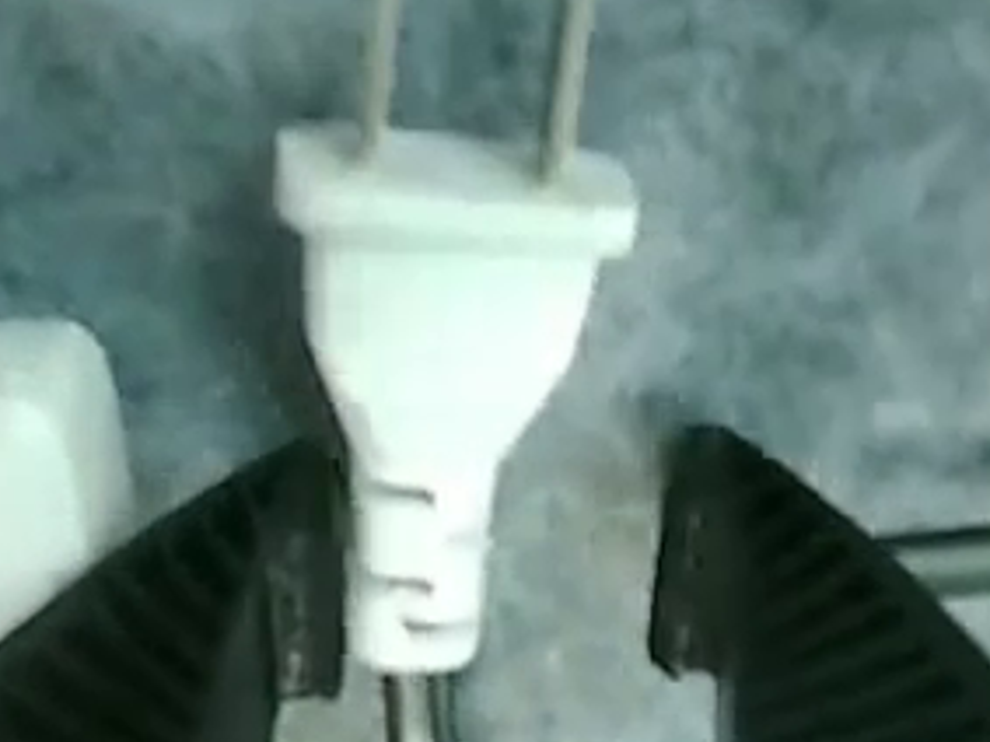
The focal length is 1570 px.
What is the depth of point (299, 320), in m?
0.12
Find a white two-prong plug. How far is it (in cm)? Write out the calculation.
Location: (453, 250)
Edges: (309, 330), (592, 283)
Size in pixels = sqrt((592 - 309)**2 + (330 - 283)**2) = 287 px
Real size ~ 1.8 cm
Depth = focal length * real size / size in pixels = 1570 * 1.8 / 287 = 9.8 cm
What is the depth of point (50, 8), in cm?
10.6
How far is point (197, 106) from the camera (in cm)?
10.9
